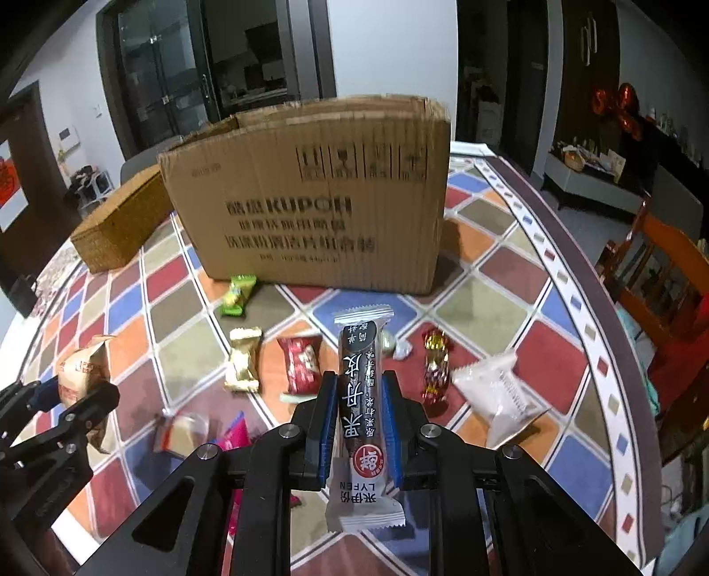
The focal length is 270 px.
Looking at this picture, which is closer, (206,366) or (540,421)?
(540,421)

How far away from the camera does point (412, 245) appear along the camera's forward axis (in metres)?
0.194

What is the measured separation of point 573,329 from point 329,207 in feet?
0.784

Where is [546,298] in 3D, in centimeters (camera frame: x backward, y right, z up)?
(-22.4, 18.5, 0.6)

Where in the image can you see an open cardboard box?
[311, 212]

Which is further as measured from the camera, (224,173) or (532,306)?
(532,306)

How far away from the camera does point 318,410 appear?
8.4 cm

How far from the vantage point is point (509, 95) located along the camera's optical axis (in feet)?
6.939

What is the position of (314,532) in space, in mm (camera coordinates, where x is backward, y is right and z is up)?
(-122, -27, -138)

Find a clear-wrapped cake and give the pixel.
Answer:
[181,436]

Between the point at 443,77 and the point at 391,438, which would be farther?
the point at 443,77

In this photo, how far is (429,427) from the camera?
76 millimetres

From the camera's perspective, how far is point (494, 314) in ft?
0.714

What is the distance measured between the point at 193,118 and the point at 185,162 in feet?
10.621

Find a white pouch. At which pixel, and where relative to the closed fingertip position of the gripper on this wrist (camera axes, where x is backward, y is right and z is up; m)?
(497, 395), offset (-0.018, 0.085, -0.019)

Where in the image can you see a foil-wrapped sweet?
[436, 371]

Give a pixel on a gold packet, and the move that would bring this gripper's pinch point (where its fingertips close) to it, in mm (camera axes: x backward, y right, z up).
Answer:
(243, 366), offset (-62, -88, -10)

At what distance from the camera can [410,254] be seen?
0.201 m

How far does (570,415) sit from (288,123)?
0.927ft

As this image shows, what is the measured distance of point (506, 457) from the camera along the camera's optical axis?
60mm

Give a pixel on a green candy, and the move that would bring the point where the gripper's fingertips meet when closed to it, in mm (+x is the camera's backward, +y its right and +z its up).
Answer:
(239,294), offset (-107, -111, 46)

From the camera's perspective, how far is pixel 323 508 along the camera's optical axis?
13.3 cm
